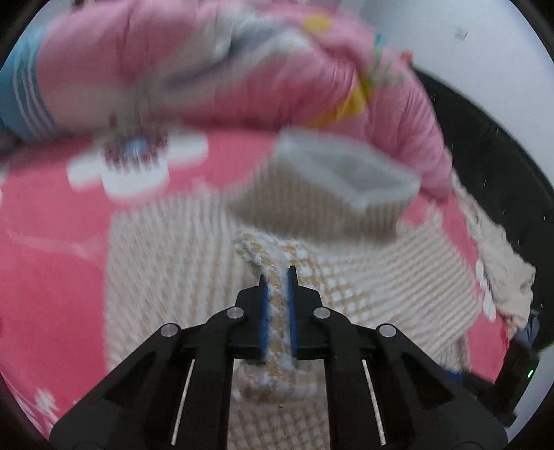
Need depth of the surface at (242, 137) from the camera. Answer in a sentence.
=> The distance between the lens and the surface at (242, 137) is 37.0 cm.
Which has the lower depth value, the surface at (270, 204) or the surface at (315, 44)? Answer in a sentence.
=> Looking at the surface at (270, 204) and the surface at (315, 44), the camera sits closer to the surface at (270, 204).
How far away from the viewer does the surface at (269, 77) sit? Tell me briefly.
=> The surface at (269, 77) is at a depth of 30.3 cm.
